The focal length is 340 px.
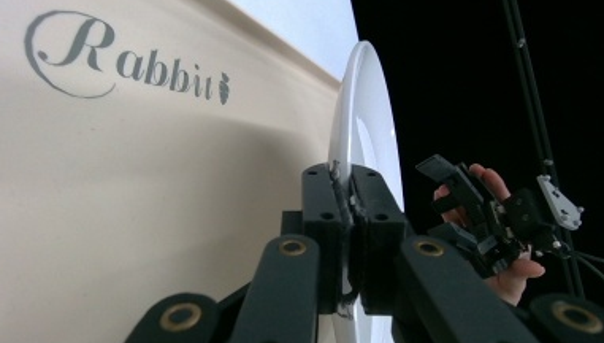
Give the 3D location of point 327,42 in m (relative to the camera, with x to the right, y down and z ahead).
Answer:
(0.032, -0.161, 0.424)

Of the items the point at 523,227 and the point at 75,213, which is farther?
the point at 523,227

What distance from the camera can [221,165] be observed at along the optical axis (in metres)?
0.179

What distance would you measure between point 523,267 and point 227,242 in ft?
1.000

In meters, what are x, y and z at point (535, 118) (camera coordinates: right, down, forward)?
(0.664, -0.151, 0.956)

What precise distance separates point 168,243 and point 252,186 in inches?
2.85

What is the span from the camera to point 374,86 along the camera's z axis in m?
0.229

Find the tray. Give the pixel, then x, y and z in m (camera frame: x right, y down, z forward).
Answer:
(94,202), at (-0.068, 0.010, 0.113)

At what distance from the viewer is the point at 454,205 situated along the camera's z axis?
364 millimetres

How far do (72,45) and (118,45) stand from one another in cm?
1.9

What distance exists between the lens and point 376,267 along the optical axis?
8.1cm

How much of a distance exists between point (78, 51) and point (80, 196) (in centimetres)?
4.9

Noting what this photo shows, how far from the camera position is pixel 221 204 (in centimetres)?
17.4

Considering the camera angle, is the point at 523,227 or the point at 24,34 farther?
the point at 523,227

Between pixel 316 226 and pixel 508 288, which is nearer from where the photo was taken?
pixel 316 226

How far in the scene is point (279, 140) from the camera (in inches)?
9.71

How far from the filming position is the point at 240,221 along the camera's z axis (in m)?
0.187

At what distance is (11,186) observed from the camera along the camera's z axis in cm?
9.3
